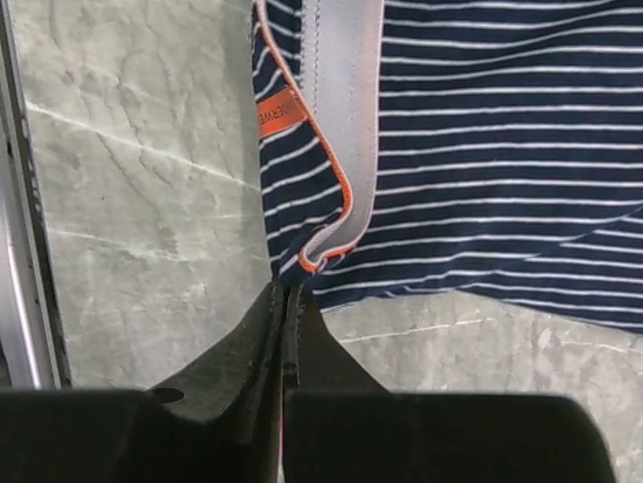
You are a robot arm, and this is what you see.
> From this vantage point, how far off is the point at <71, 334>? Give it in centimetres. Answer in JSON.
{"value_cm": 19}
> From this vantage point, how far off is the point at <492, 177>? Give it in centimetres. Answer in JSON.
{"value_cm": 20}
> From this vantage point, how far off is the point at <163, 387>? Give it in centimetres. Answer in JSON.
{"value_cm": 8}
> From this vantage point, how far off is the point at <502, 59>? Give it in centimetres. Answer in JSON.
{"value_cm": 19}
